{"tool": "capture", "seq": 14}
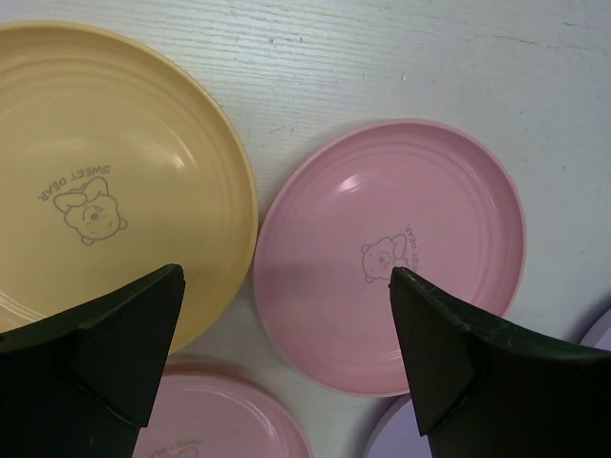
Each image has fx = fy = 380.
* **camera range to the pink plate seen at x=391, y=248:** 27.4 centimeters
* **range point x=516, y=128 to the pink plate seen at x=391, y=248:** 12.8 centimeters
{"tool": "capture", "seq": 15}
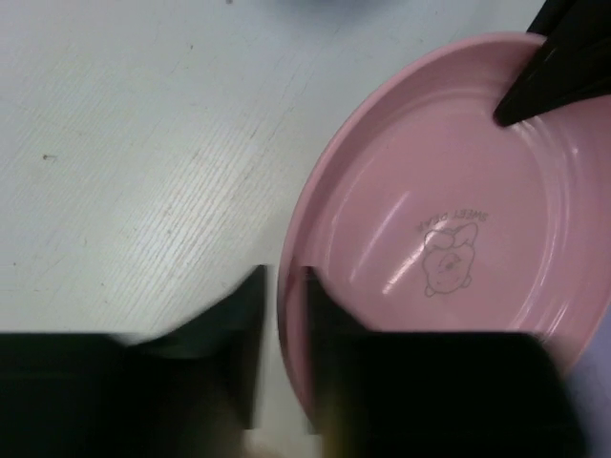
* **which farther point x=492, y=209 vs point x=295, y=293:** Point x=492, y=209
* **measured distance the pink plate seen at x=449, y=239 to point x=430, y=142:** 5.0 centimeters
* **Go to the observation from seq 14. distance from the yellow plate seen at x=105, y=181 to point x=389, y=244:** 19.3 centimeters
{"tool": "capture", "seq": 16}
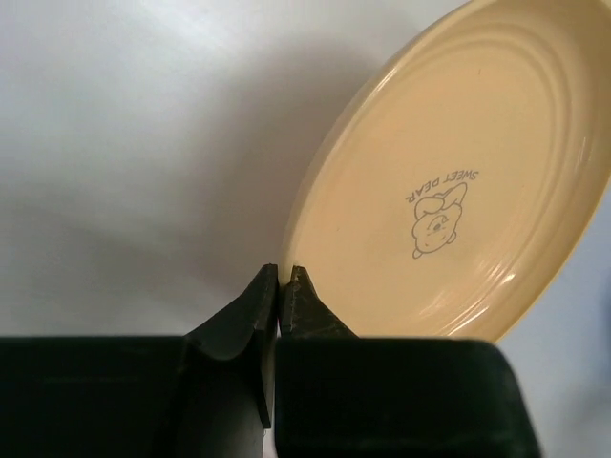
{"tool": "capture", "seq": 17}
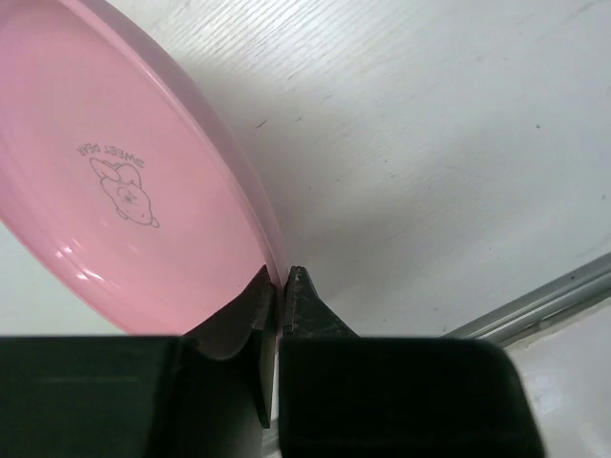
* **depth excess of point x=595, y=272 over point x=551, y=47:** 4.3 centimeters
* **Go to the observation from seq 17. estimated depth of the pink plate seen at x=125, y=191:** 16.2 centimeters
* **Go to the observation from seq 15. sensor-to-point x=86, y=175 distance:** 30.3 centimeters
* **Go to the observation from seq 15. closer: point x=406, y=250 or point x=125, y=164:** Point x=406, y=250
